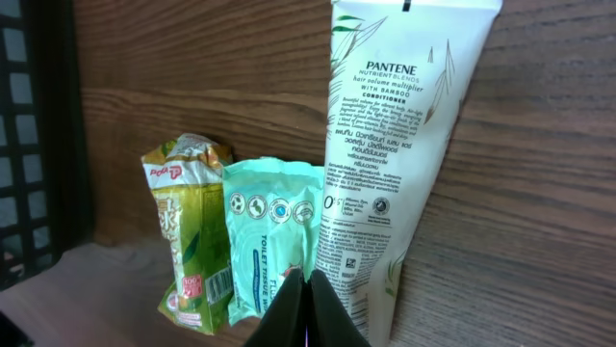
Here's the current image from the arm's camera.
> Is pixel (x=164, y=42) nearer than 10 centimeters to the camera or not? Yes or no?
No.
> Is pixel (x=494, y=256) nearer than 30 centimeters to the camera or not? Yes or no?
Yes.
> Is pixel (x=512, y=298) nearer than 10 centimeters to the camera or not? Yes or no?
No.
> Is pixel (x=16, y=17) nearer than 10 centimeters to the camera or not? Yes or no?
No.
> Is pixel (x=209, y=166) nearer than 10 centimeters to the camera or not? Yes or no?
No.
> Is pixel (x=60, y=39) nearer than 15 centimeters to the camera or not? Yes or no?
No.
